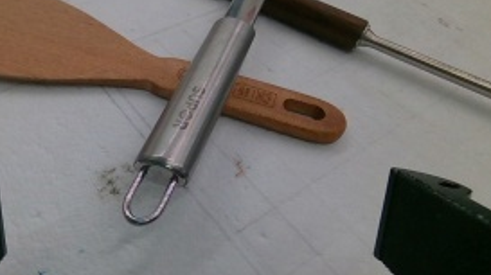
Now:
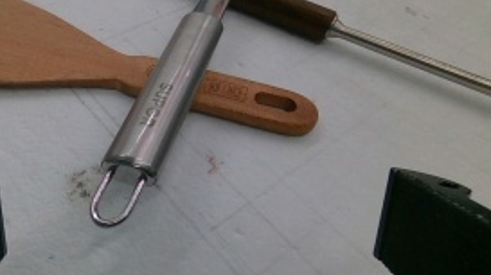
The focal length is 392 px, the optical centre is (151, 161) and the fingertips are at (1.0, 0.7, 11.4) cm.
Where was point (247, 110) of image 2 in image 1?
[276, 116]
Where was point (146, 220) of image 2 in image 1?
[174, 219]
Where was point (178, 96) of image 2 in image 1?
[210, 99]
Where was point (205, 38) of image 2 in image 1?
[237, 43]
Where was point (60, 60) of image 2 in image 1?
[92, 58]
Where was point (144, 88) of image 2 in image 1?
[176, 91]
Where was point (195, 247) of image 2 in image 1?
[220, 248]
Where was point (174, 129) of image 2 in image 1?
[205, 133]
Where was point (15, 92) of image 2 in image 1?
[48, 89]
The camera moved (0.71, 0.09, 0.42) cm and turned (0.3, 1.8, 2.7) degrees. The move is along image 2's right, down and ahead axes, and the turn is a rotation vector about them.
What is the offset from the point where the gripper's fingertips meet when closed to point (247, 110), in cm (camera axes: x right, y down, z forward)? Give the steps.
Same point in image 1: (276, 116)
Lens distortion: small
Without the rotation = (276, 116) rotated by (-0.3, -1.8, -2.7) degrees = (260, 113)
Shift in x = 260 - 247 = 13 px
Pixels from centre = 260 - 151 = 109 px
Depth = (focal length × move right - pixels from centre × move ahead) / shift = (392 × 0.71 - 109 × 0.42) / 13 = (278.32 - 45.78) / 13 = 232.54 / 13 = 17.9 cm
Right of the camera = (x - centre x) × depth / focal length = (247 - 151) × 17.9 / 392 = 4.4 cm
Down from the camera = (y - centre y) × depth / focal length = (110 - 161) × 17.9 / 392 = -2.3 cm
From the fingertips = (right, down, depth) - fingertips = (4.4, -2.3, 17.9) - (1.0, 0.7, 11.4) = (3.4, -3.0, 6.5) cm
If I closed now, would that point be between the fingertips? no
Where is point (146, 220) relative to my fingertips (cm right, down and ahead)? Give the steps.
Same point in image 1: (174, 219)
Lens distortion: small
Without the rotation = (174, 219) rotated by (-0.3, -1.8, -2.7) degrees = (164, 220)
Shift in x = 164 - 146 = 18 px
Pixels from centre = 164 - 151 = 13 px
Depth = (focal length × move right - pixels from centre × move ahead) / shift = (392 × 0.71 - 13 × 0.42) / 18 = (278.32 - 5.46) / 18 = 272.86 / 18 = 15.2 cm
Right of the camera = (x - centre x) × depth / focal length = (146 - 151) × 15.2 / 392 = -0.2 cm
Down from the camera = (y - centre y) × depth / focal length = (220 - 161) × 15.2 / 392 = 2.3 cm
From the fingertips = (right, down, depth) - fingertips = (-0.2, 2.3, 15.2) - (1.0, 0.7, 11.4) = (-1.2, 1.6, 3.8) cm
If I closed now, would that point be between the fingertips? no
